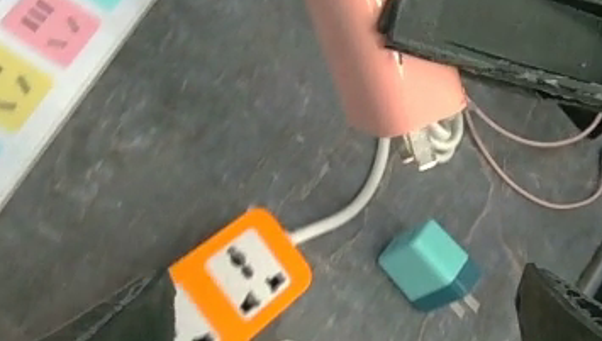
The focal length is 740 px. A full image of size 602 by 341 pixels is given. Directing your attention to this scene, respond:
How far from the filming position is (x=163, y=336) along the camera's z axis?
0.455ft

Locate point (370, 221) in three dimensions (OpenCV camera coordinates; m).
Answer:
(0.043, 0.031, 0.443)

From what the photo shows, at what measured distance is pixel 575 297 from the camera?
12.2 centimetres

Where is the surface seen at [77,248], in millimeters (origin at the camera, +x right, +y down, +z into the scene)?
(-103, 36, 348)

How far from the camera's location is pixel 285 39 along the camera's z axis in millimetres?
465

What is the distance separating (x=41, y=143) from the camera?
1.080 ft

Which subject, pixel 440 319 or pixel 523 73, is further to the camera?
pixel 440 319

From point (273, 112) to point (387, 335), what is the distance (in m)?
0.145

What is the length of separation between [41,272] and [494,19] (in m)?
0.239

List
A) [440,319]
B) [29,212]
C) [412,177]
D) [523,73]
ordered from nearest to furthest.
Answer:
1. [523,73]
2. [29,212]
3. [440,319]
4. [412,177]

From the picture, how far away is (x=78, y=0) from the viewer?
0.364 meters

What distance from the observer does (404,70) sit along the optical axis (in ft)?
0.605

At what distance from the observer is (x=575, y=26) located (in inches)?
7.45

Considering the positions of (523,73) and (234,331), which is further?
(234,331)

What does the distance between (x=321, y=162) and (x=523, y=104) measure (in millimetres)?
209

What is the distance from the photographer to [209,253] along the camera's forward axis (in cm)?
34.7

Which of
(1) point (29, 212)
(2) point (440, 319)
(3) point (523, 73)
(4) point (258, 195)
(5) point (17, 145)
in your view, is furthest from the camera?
(2) point (440, 319)

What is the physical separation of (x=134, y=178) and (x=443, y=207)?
206mm

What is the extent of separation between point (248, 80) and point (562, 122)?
284 mm

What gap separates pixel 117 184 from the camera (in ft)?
1.217

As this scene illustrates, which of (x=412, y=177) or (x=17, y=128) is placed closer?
(x=17, y=128)

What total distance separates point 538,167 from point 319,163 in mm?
199

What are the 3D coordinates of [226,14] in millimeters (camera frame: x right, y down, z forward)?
(-44, -93, 447)
